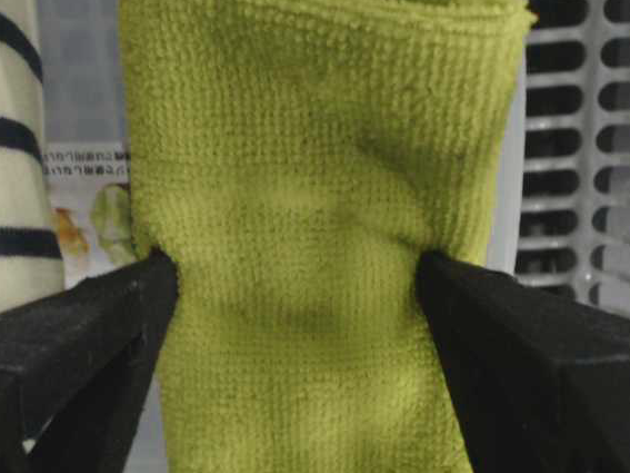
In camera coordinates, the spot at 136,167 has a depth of 6 in.
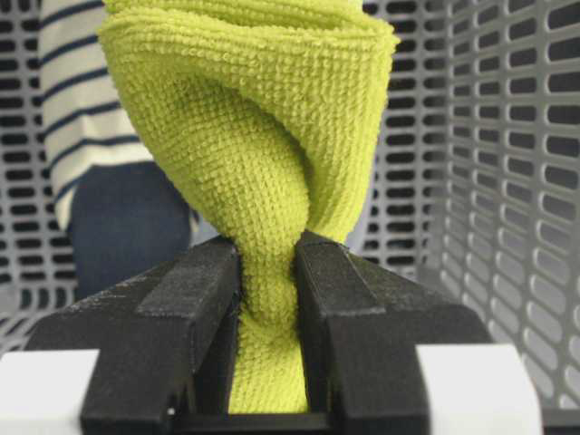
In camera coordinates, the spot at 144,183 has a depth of 13 in.
